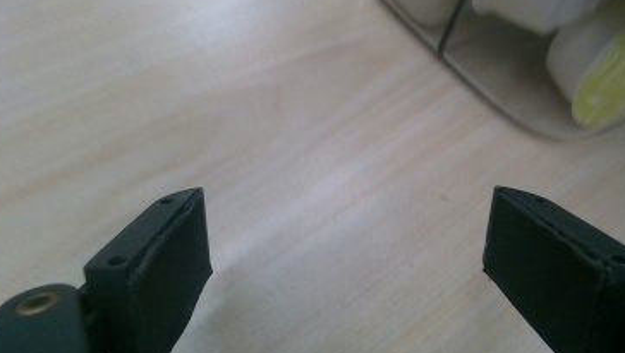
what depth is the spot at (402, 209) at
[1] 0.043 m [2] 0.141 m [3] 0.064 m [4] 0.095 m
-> 2
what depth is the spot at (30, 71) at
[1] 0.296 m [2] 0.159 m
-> 2
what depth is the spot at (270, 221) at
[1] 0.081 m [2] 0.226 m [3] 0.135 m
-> 3
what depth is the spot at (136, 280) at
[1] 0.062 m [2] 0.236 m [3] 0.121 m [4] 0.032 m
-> 1
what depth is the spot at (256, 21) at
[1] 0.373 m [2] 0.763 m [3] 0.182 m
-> 3
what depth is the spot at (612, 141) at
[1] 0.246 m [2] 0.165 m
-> 2
